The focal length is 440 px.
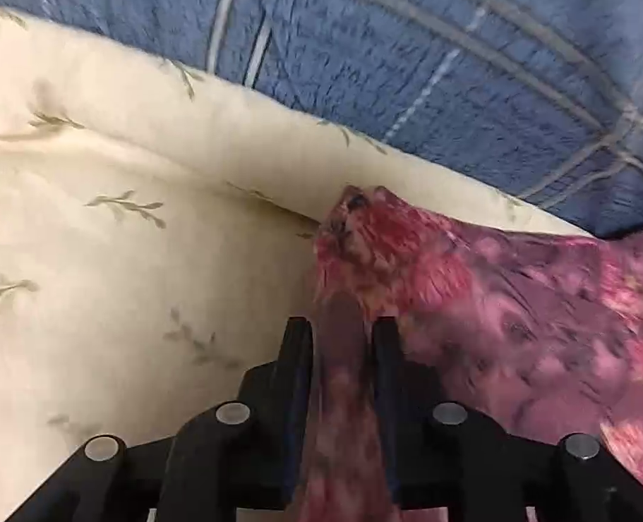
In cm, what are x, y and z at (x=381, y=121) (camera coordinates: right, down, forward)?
(1.9, -4.5, 13.5)

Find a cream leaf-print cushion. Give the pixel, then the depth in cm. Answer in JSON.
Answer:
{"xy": [32, 263], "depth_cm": 10.9}

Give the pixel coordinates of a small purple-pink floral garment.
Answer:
[561,319]

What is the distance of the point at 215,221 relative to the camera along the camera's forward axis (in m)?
0.14

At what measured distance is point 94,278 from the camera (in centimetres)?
11.5

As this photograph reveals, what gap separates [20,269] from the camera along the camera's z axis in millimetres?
107

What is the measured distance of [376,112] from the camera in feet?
0.43

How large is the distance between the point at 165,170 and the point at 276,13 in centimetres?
6.2

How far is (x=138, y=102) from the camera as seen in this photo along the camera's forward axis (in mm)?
126

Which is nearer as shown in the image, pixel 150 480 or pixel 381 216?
pixel 150 480

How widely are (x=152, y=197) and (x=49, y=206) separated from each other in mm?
34

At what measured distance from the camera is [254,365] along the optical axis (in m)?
0.12

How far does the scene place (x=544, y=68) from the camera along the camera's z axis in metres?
0.11

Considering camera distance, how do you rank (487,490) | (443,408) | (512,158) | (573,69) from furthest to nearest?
(512,158) → (573,69) → (443,408) → (487,490)

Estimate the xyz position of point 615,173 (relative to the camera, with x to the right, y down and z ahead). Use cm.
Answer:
(11.8, -3.3, 14.3)

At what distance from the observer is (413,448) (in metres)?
0.07

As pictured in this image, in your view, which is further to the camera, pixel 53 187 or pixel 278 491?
pixel 53 187

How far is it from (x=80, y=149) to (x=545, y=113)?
15.5 cm

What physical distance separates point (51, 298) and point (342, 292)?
0.09m
